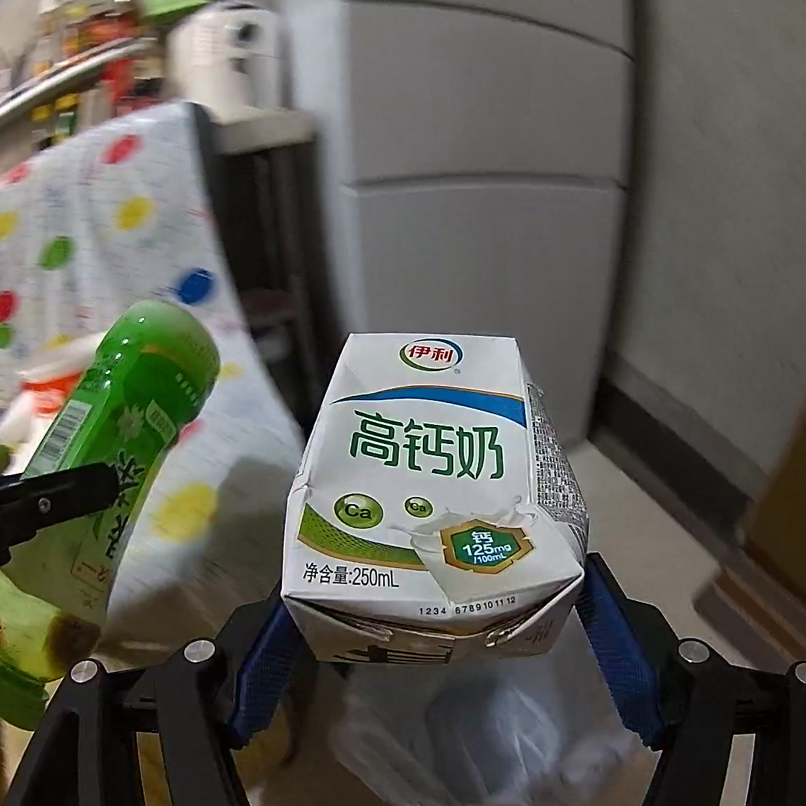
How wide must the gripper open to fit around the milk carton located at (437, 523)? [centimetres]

7.5 centimetres

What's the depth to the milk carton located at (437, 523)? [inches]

4.0 inches

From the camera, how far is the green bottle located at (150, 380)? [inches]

6.0 inches

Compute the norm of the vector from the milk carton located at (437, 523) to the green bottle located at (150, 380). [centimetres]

14.1 centimetres

